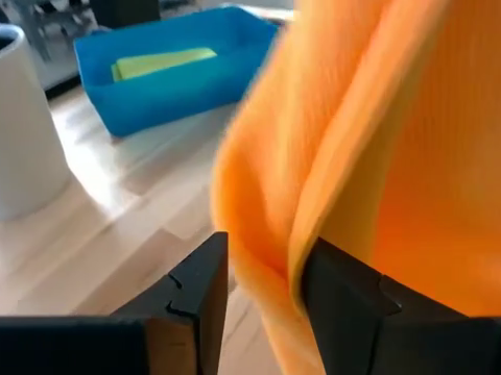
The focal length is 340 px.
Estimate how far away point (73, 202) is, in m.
0.323
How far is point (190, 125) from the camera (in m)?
0.407
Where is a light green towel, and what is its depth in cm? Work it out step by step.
Position in the image: (134, 67)
Endpoints: (111, 71), (211, 49)
Size in the image = sqrt((211 - 111)^2 + (71 - 49)^2) = 102 px
Actual size: about 15.4 cm
Depth = focal length * actual size / size in the image = 340 * 15.4 / 102 = 51.3 cm
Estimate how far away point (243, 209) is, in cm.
10.8
